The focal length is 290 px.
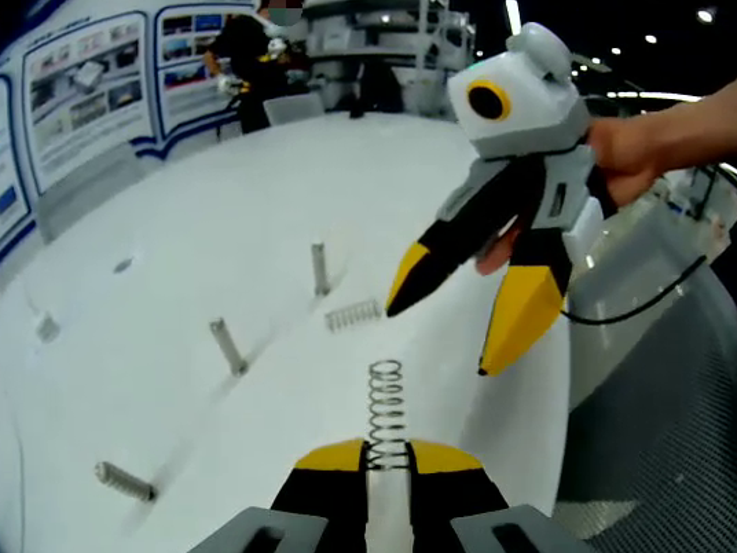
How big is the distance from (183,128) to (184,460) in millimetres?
2406

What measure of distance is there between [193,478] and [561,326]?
0.372 meters

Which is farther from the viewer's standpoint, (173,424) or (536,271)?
(173,424)

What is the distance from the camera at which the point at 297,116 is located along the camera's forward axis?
1.406 metres

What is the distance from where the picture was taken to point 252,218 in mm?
440

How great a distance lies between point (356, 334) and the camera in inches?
10.13

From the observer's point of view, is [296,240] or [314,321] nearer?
[314,321]

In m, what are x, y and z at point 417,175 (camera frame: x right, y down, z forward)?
(0.105, -0.223, 0.608)

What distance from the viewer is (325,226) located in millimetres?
413

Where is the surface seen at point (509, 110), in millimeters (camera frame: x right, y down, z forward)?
(75, -93, 128)

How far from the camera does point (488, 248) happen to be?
19.3 centimetres

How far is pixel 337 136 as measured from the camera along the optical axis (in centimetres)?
95.0

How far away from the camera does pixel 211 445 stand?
0.549 ft

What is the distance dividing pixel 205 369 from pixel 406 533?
207mm

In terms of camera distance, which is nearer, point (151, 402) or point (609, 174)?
point (609, 174)

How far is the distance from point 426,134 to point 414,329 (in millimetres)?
1019

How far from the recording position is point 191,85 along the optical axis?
1578 mm

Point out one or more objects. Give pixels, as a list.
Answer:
- held spring (384, 405)
